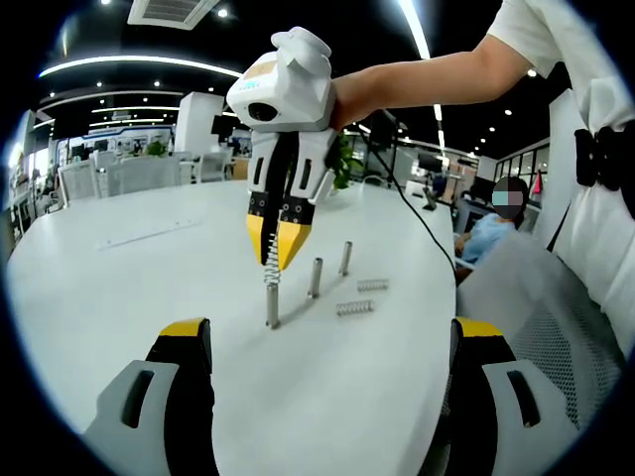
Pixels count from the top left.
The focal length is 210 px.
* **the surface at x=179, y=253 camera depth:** 31.8 cm
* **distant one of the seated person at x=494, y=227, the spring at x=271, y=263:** the seated person
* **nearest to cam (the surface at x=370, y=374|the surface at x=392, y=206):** the surface at x=370, y=374
